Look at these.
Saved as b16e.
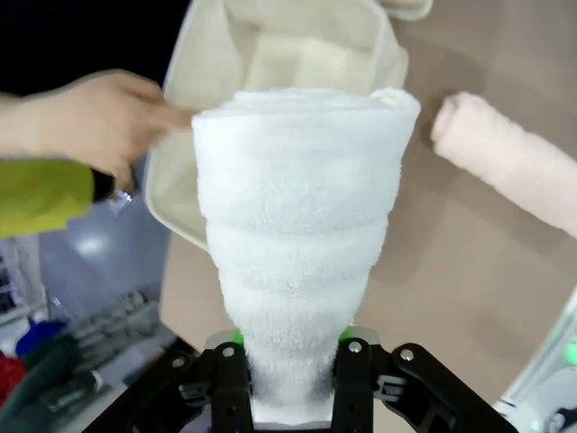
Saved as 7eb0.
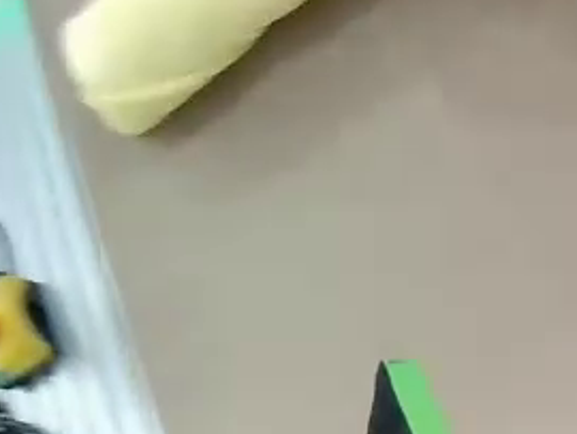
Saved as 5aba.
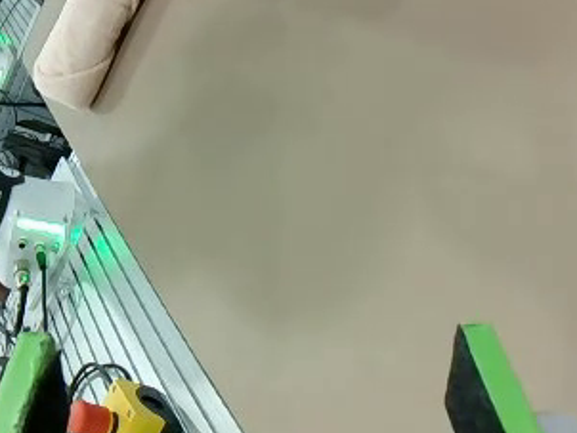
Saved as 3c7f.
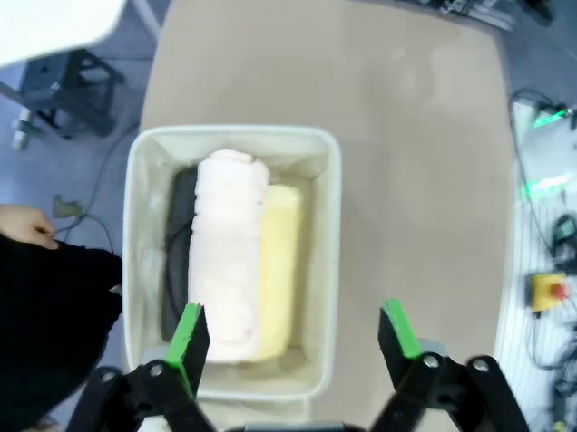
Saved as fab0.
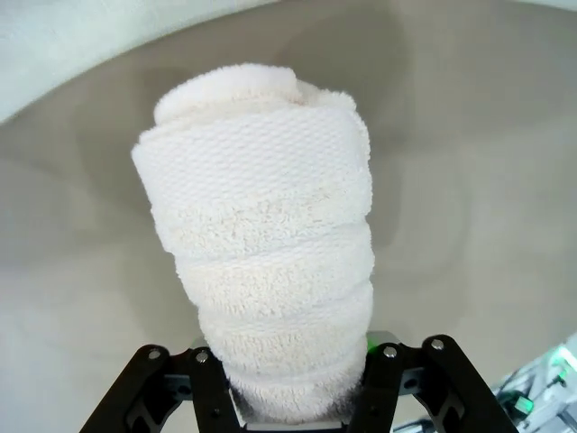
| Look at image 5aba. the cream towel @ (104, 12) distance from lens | 68cm |
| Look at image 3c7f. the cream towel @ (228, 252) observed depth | 31cm |
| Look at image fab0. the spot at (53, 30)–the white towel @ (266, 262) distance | 15cm |
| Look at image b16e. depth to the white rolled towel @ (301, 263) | 9cm |
